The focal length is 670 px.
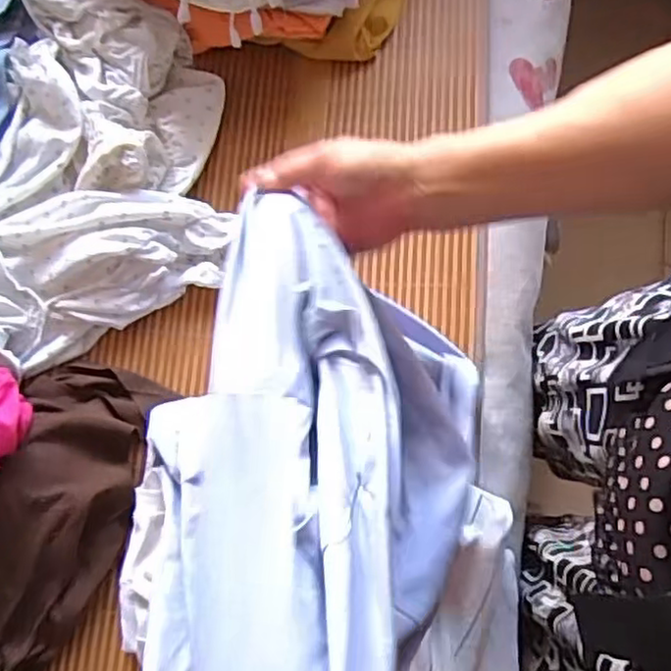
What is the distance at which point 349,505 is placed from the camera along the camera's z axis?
350 millimetres

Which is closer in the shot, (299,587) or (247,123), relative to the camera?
(299,587)

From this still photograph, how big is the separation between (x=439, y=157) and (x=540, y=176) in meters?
0.060

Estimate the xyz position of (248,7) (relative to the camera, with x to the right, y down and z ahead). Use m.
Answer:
(-0.082, -0.304, 0.628)

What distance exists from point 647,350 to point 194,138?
0.481m

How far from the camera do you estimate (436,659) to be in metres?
0.525

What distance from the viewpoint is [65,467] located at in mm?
571

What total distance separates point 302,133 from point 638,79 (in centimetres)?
42.9

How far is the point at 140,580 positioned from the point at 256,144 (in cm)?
44.3

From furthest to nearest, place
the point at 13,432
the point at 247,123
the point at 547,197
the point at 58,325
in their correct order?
the point at 247,123
the point at 58,325
the point at 13,432
the point at 547,197

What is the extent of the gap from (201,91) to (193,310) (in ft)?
0.763

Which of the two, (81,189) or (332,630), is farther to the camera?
(81,189)

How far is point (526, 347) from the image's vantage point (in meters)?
0.655

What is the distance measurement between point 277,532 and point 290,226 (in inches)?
7.14

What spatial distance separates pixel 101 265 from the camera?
623mm

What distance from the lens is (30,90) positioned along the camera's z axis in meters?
0.652

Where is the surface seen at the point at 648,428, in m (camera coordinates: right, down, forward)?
(0.149, 0.045, 0.331)

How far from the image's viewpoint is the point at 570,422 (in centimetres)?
53.5

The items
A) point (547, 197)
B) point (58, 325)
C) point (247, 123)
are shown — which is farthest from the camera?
point (247, 123)

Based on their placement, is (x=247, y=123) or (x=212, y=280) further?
(x=247, y=123)

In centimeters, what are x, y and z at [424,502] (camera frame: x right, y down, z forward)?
(5.8, 11.1, 44.6)

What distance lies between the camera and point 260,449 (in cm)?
36.4

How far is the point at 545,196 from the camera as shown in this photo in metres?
0.375
